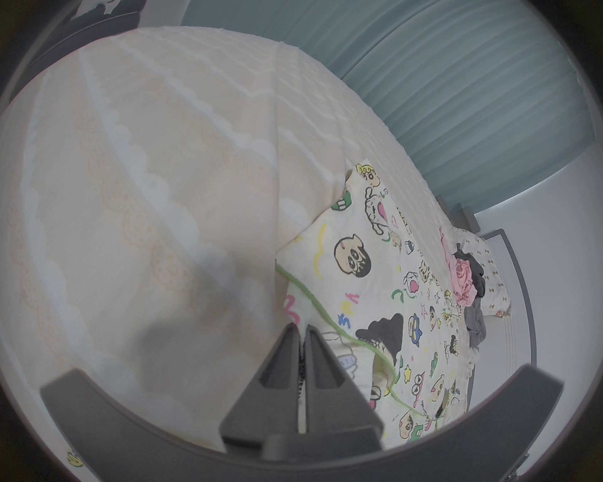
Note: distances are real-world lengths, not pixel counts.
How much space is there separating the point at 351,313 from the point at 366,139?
40.7 centimetres

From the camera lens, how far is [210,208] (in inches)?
3.44

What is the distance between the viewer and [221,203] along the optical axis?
91 millimetres

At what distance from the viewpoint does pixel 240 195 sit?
9.7 centimetres

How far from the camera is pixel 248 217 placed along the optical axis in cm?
9.6

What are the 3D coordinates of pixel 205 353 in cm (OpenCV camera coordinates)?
(-4.6, 5.4, 6.2)

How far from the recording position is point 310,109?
22.3cm

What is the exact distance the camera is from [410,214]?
1.091ft

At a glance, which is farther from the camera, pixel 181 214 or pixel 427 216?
pixel 427 216

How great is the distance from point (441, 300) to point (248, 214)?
410 mm

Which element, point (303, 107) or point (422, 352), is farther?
point (303, 107)

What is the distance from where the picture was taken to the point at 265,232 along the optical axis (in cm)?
9.8

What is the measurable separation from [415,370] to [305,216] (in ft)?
0.812

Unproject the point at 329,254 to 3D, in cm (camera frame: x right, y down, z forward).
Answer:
(2.0, 0.9, 11.5)

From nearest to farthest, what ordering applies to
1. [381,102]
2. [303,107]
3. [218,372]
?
1. [218,372]
2. [303,107]
3. [381,102]

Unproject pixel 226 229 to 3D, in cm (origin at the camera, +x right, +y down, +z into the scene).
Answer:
(-4.3, -0.7, 8.9)

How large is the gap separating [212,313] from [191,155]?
100mm

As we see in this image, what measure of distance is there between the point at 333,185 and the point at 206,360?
17.6 centimetres

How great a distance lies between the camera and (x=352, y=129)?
1.032 ft

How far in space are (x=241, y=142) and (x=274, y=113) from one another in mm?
60

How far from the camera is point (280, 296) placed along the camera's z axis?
0.096m

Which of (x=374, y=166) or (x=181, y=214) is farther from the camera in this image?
(x=374, y=166)

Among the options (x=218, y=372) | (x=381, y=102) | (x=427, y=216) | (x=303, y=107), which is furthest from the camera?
(x=381, y=102)
